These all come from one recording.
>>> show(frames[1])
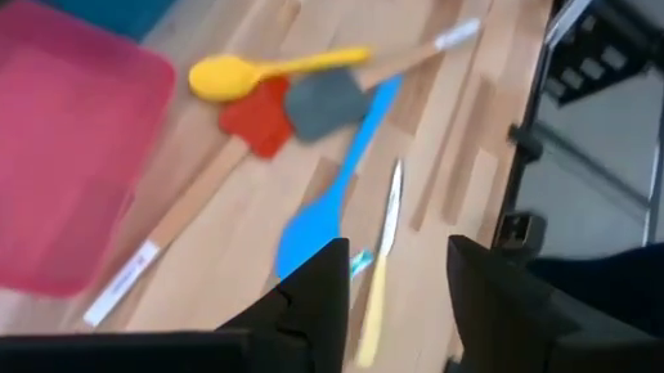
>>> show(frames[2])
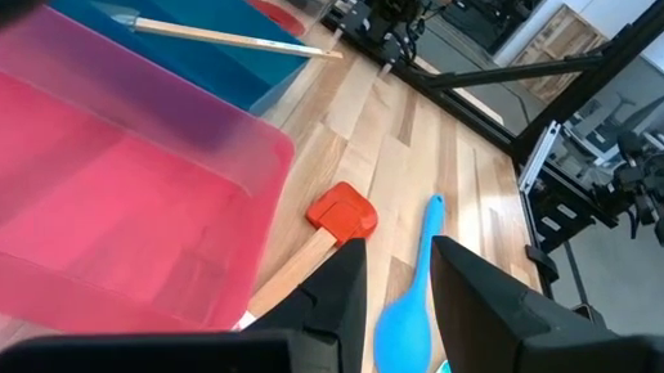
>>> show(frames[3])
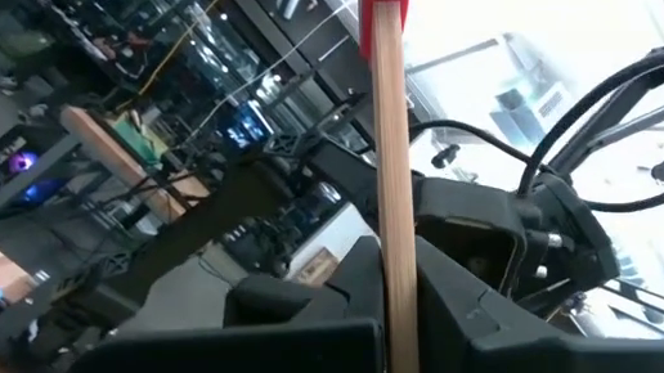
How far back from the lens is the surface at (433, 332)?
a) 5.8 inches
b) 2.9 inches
b) 2.9 inches

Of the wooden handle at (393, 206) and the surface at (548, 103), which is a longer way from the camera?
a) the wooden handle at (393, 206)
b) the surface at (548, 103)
b) the surface at (548, 103)

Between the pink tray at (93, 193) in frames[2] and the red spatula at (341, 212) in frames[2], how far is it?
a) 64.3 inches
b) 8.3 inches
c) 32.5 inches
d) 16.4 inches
b) 8.3 inches

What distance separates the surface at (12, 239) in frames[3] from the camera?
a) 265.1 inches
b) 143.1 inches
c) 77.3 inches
c) 77.3 inches

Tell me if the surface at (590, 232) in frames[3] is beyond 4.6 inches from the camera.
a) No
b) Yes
b) Yes

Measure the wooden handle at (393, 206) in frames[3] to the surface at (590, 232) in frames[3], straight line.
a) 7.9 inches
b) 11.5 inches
a) 7.9 inches

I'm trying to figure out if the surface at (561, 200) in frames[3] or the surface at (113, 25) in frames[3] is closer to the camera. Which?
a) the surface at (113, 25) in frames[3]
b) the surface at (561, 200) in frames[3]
b) the surface at (561, 200) in frames[3]

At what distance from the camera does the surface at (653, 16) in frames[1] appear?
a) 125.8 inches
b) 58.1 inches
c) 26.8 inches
c) 26.8 inches

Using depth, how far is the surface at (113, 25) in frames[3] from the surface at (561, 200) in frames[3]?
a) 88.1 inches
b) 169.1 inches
b) 169.1 inches

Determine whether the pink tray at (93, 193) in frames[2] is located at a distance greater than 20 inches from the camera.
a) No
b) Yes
a) No

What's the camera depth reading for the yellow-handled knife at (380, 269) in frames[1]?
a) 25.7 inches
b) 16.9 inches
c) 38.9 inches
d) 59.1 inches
b) 16.9 inches

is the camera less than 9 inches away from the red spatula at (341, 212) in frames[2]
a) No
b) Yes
a) No

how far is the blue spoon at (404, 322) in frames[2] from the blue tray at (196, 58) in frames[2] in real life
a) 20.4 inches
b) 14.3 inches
b) 14.3 inches

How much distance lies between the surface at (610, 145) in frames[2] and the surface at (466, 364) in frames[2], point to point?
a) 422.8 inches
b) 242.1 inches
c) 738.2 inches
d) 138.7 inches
d) 138.7 inches

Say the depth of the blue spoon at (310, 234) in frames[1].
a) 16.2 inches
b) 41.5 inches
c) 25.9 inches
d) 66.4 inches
a) 16.2 inches

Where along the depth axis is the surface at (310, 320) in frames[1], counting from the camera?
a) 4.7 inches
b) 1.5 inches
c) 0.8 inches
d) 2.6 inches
d) 2.6 inches

